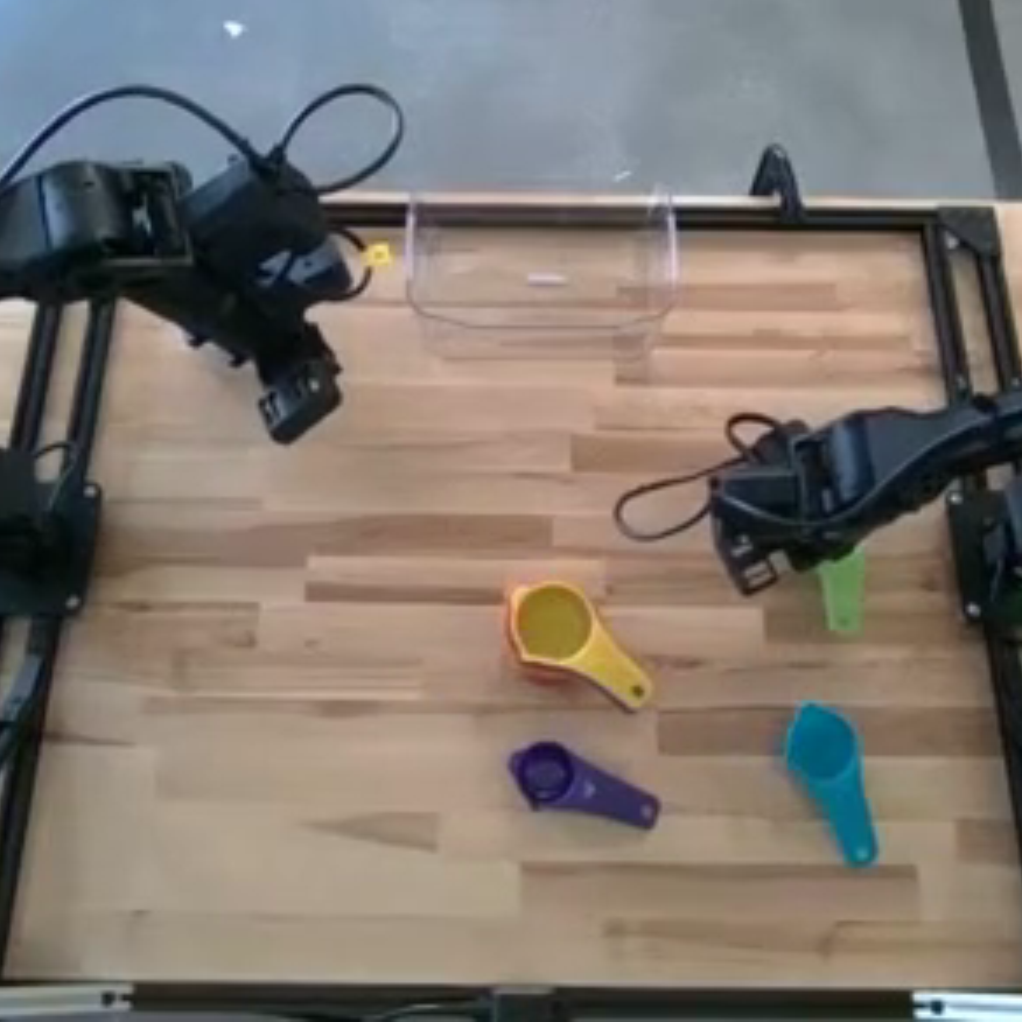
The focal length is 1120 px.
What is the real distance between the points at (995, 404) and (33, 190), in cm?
61.6
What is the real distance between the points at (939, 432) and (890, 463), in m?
0.038
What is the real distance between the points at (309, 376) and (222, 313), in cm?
7.0
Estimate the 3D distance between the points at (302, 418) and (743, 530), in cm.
34.2
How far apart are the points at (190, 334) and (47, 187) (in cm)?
14.2
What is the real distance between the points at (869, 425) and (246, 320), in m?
0.437
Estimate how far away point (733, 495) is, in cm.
83.0
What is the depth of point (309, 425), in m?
0.760
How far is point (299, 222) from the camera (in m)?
0.679
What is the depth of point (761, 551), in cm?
93.9
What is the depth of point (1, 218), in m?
0.644
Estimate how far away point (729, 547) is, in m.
0.941
